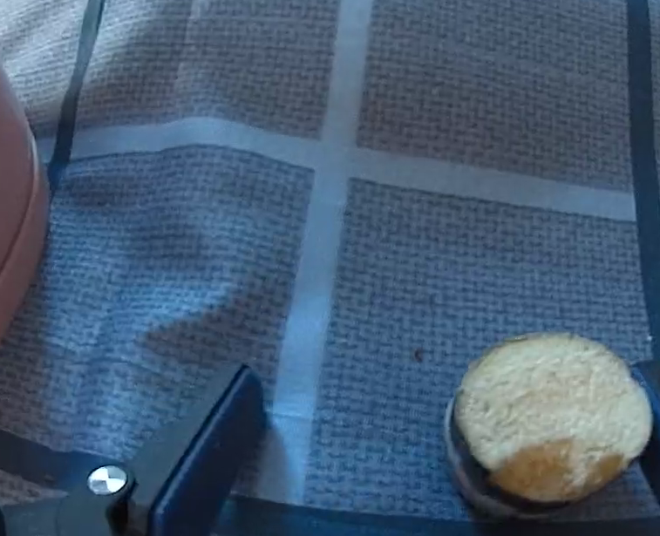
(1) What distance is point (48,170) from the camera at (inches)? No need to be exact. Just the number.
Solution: 7
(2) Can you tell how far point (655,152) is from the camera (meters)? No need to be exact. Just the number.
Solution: 0.16
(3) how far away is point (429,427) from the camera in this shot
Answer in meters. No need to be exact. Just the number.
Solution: 0.12
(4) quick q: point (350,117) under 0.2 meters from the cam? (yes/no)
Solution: Yes.
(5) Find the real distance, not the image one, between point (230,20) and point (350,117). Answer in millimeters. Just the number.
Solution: 56
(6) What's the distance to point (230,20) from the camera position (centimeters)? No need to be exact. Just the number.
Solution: 17
